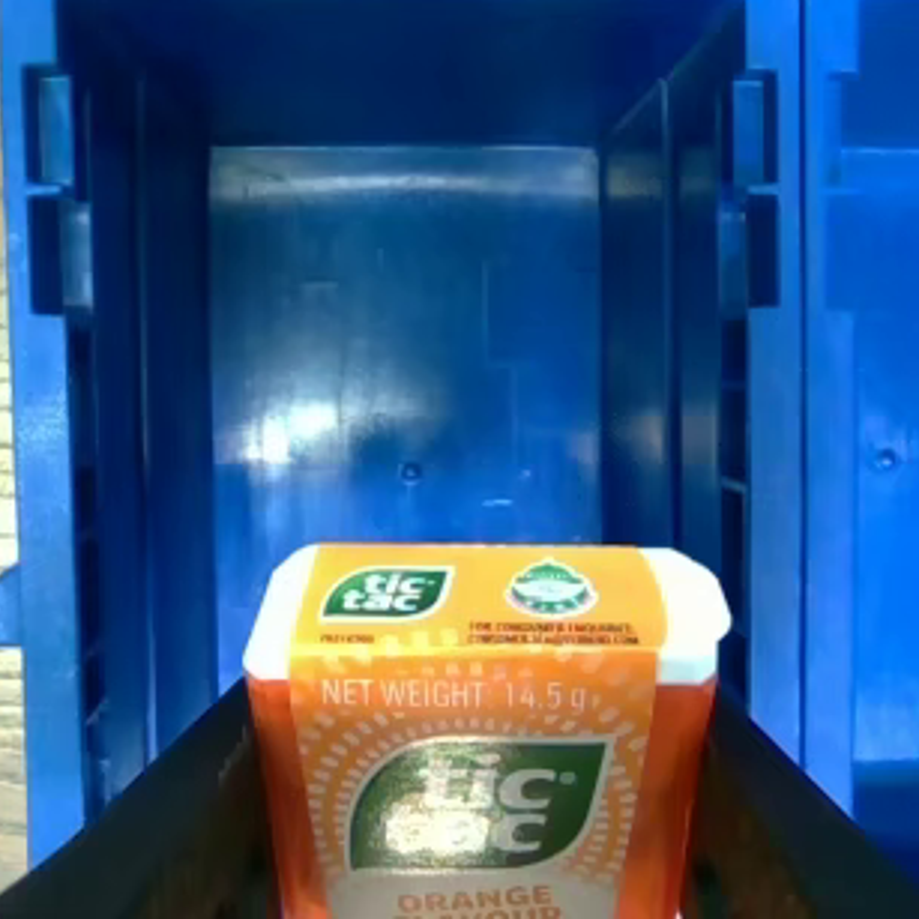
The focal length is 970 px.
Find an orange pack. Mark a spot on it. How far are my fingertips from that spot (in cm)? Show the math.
Where the fingertips would meet: at (463, 742), depth: about 9.6 cm
Orange pack: at (477, 675), depth: about 7.3 cm
Forward = object depth - fingertip depth = 7.3 - 9.6 = -2.3 cm
Right of the fingertips: about 0.1 cm
Down from the fingertips: about -1.4 cm
Distance = sqrt(forward^2 + right^2 + down^2) = sqrt((-2.3)^2 + 0.1^2 + (-1.4)^2) = 2.7 cm
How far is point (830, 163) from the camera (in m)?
0.124
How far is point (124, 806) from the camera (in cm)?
6.4
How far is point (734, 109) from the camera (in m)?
0.124
